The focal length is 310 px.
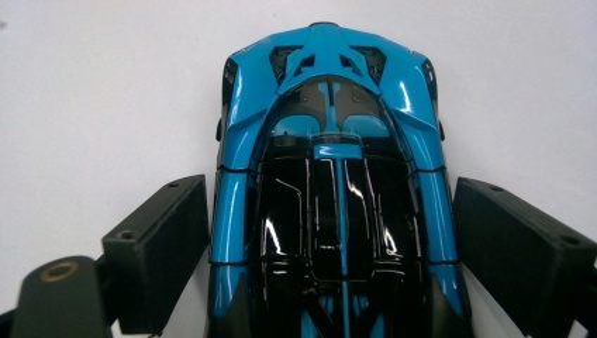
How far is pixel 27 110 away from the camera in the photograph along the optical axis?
0.387 ft

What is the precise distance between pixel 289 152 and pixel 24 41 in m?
0.136

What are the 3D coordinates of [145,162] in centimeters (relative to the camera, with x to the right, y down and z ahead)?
(-5.5, -0.2, 11.0)

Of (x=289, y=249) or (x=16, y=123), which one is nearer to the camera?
(x=289, y=249)

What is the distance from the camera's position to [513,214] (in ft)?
0.220

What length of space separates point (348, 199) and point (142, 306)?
1.90 inches

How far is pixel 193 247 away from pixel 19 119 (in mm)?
96

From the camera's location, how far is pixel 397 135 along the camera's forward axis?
79 millimetres

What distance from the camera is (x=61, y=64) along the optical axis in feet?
0.413

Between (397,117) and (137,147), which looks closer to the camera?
(397,117)

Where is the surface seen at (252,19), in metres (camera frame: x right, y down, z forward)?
(-0.020, -0.066, 0.134)

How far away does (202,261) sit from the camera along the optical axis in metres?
0.089

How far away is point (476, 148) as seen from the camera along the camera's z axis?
113 mm

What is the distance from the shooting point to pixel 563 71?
4.91 inches

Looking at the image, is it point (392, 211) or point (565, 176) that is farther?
point (565, 176)

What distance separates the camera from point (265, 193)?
0.241 ft

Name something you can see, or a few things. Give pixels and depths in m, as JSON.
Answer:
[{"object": "car", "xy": [335, 106], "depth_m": 0.080}]

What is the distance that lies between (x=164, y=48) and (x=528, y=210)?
138 millimetres
